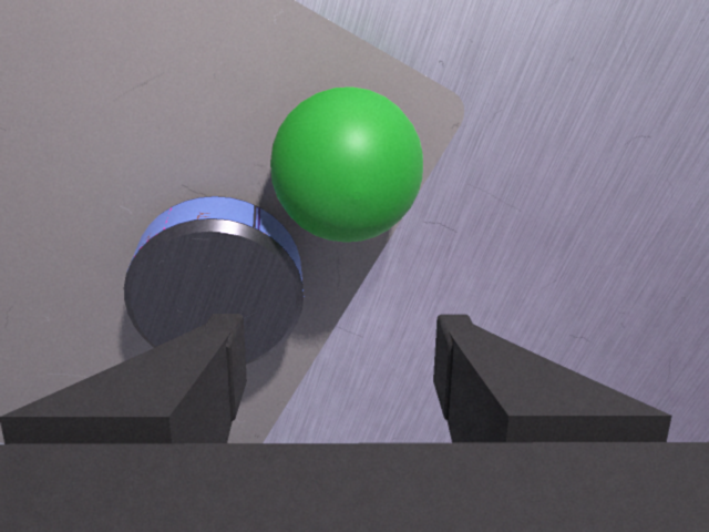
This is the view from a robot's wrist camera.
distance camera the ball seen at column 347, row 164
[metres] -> 0.223m
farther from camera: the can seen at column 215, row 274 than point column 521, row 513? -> Yes
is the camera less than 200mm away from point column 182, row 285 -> No
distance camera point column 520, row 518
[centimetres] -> 6.5cm
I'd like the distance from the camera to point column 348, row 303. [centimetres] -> 33.1cm
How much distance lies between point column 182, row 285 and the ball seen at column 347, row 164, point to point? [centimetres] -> 10.4cm
